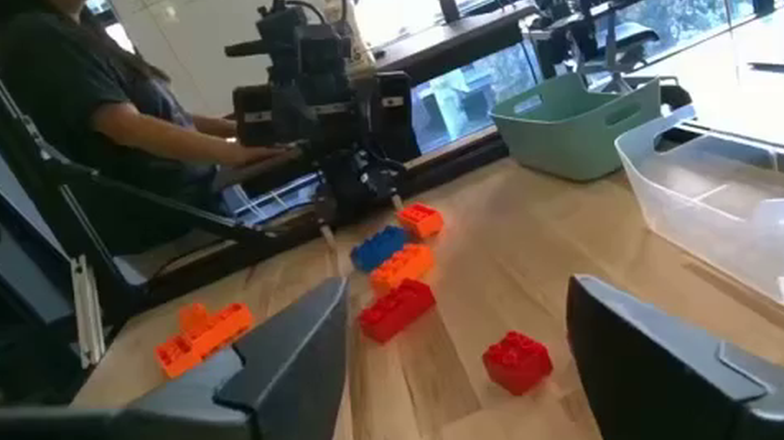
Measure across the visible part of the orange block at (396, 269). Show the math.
True span ≈ 6.8 cm
Edge pixels: (370, 282), (431, 252)
Span in the image = √((431 − 370)² + (282 − 252)²) = 68 px
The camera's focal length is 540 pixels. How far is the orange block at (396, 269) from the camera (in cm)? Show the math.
Distance from the camera = focal length × true span ÷ span in the image = 540 × 6.8 ÷ 68 = 54.0 cm
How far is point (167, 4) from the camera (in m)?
2.93
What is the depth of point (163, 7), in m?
2.94
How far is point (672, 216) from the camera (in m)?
0.40
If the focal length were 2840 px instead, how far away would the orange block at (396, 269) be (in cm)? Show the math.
Distance from the camera = focal length × true span ÷ span in the image = 2840 × 6.8 ÷ 68 = 284.0 cm
